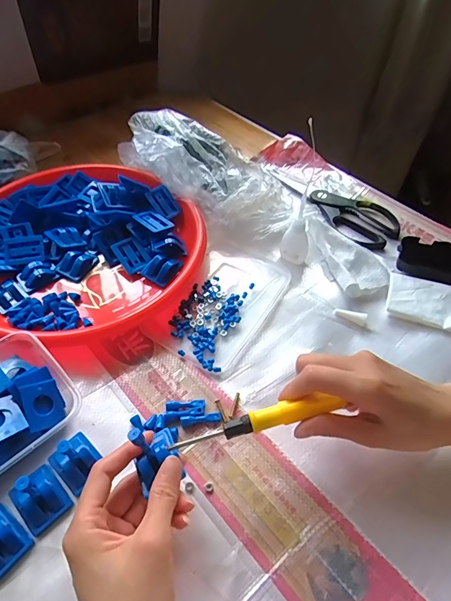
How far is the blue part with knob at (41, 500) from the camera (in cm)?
29.7
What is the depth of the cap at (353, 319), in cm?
42.7
